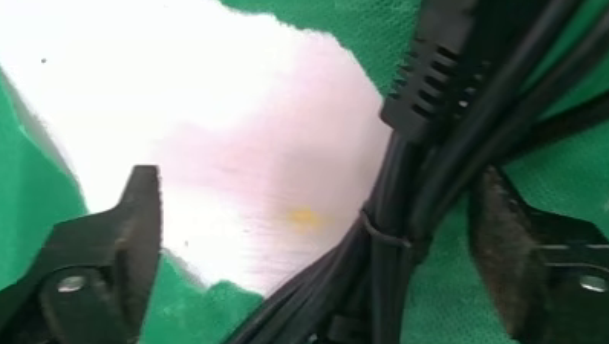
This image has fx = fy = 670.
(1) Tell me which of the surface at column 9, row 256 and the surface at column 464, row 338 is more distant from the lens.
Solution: surface at column 9, row 256
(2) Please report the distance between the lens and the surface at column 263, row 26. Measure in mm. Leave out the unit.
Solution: 172
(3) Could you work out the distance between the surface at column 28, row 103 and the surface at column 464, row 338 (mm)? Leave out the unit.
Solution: 142
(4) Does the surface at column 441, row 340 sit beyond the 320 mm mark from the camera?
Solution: No.
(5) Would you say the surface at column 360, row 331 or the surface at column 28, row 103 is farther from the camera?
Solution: surface at column 28, row 103
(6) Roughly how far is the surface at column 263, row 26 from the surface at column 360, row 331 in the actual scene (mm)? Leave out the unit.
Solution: 80
